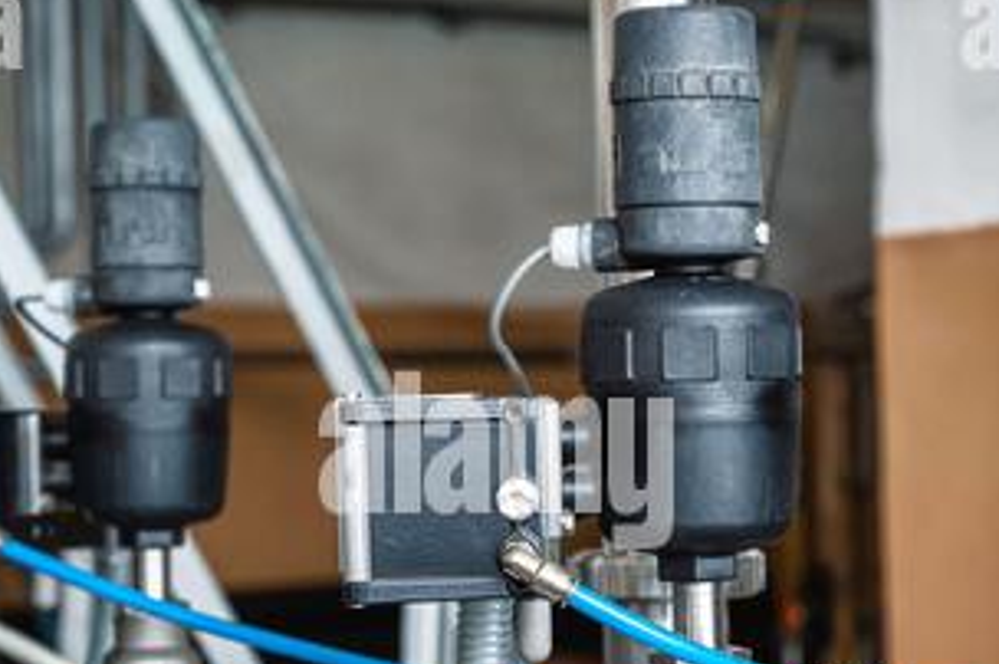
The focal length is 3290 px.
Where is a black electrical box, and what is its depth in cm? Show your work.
Pixel: (441, 491)
Edges: (343, 547), (560, 425)
Span in the image = √((560 - 343)² + (547 - 425)²) = 249 px
Physical span ≈ 12.3 cm
Depth = focal length × physical span / span in the image = 3290 × 12.3 / 249 = 162.5 cm
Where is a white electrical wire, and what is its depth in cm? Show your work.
Pixel: (501, 320)
Edges: (520, 392), (527, 254)
Span in the image = √((527 - 520)² + (392 - 254)²) = 138 px
Physical span ≈ 7.6 cm
Depth = focal length × physical span / span in the image = 3290 × 7.6 / 138 = 181.2 cm
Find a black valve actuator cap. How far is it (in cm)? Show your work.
Pixel: (688, 136)
Edges: (685, 8), (691, 264)
Span in the image = √((691 - 685)² + (264 - 8)²) = 256 px
Physical span ≈ 12.6 cm
Depth = focal length × physical span / span in the image = 3290 × 12.6 / 256 = 161.9 cm
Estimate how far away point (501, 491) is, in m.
1.62
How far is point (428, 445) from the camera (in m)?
1.62
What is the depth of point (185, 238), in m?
2.12
